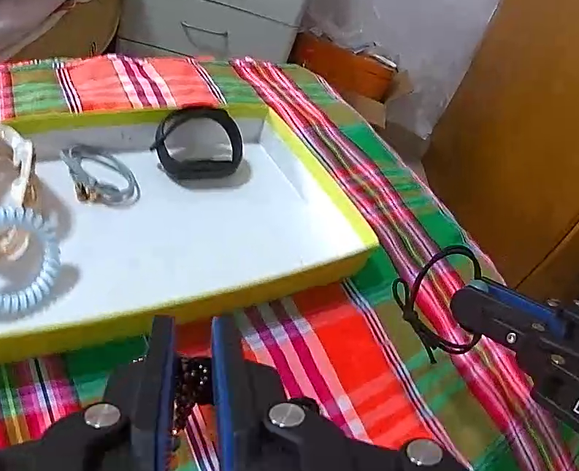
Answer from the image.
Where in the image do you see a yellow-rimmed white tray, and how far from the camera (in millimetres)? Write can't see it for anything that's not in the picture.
(131, 254), 243 mm
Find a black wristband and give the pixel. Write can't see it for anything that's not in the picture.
(198, 144)
